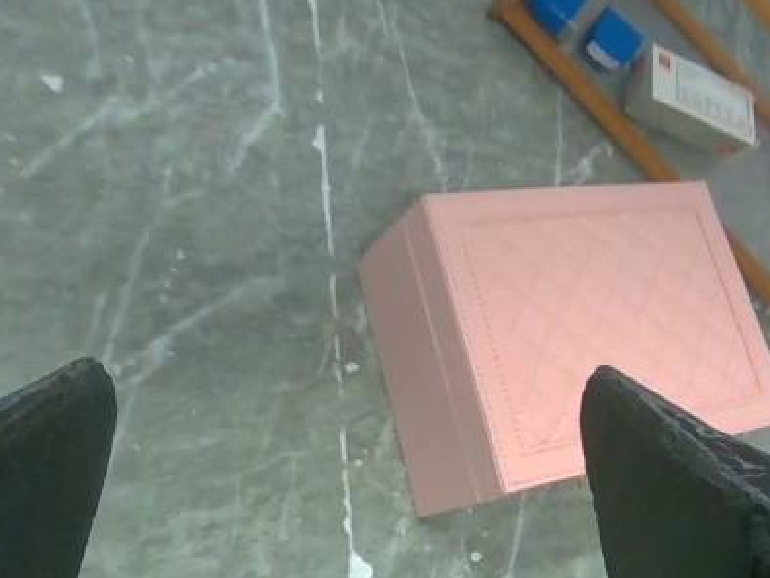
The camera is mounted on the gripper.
1. Tell me the width of the box near (x=684, y=100) in the real world. Give it in cm.
Probably around 6.2 centimeters.
